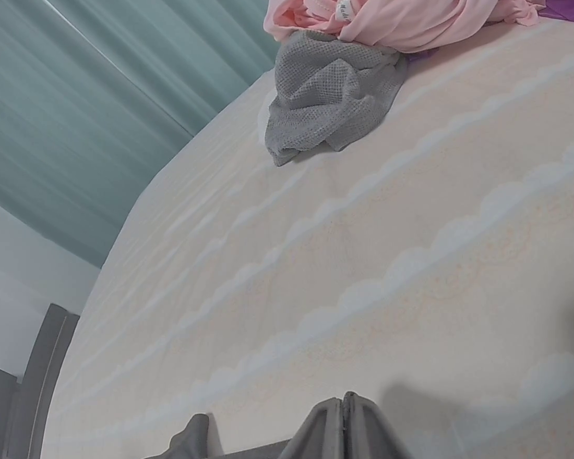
The distance between the lens and the surface at [480, 171] is 124 mm.
Seen from the camera, the surface at [406, 272] lies at a depth of 121 mm.
From where the picture was taken, the surface at [410, 423] is about 80 mm away.
Straight-line distance, the surface at [236, 68] to the surface at [481, 229]: 1485 mm.
The distance from the surface at [480, 171] to the surface at [406, 272] is 72 mm.
In camera coordinates, the surface at [481, 229] has a depth of 106 mm.
The depth of the surface at [236, 68] is 1294 mm.
